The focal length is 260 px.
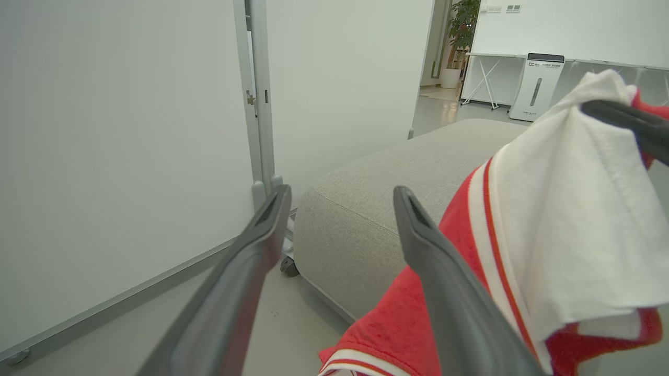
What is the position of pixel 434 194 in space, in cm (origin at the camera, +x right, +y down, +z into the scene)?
(18.2, 2.4, 47.3)

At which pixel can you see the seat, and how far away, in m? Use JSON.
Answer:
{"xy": [398, 177], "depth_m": 0.526}

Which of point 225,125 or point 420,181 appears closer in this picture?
point 420,181

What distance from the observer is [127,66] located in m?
0.445

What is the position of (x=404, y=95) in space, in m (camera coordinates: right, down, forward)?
(0.326, -0.401, 1.198)

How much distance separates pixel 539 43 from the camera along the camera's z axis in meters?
2.757

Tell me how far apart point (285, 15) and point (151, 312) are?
2.611 ft

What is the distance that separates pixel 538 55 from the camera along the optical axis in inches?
102.81

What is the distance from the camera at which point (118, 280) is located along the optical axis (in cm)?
54.5

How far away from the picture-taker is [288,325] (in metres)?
0.586

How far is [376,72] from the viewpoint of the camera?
981 millimetres

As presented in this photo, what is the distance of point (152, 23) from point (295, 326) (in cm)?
68.1

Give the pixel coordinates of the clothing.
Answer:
(554, 209)

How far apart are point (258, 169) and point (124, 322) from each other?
477 millimetres

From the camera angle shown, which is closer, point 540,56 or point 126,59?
point 126,59

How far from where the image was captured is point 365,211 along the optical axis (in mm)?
456

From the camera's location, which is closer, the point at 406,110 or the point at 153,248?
the point at 153,248

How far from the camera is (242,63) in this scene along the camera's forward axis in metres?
0.608

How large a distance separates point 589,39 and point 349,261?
3.596 m
